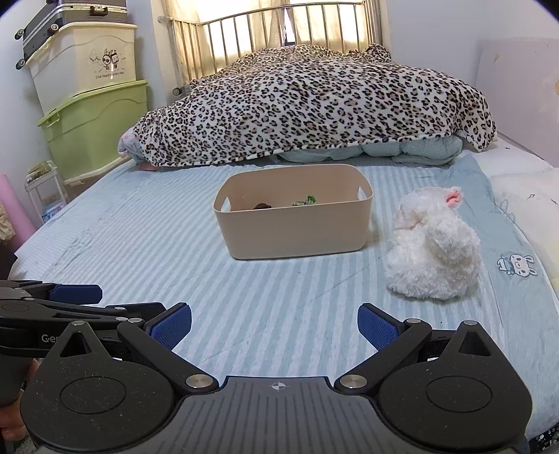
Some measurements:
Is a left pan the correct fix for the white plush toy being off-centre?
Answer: no
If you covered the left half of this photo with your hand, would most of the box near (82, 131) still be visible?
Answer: no
